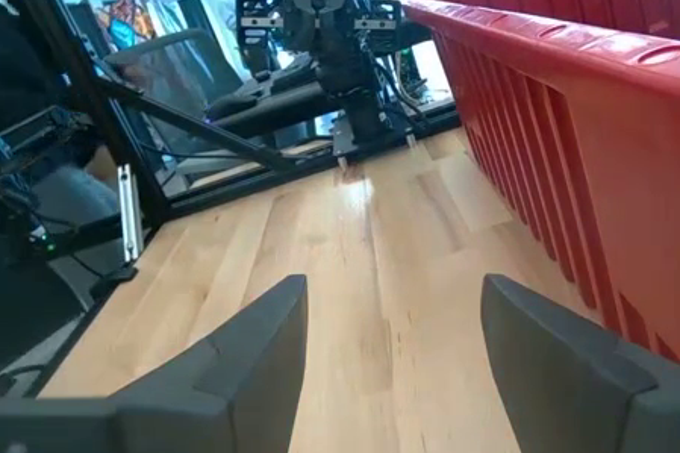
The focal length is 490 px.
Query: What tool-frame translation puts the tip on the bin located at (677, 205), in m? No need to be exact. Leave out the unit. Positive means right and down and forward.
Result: (0.08, -0.01, 0.04)
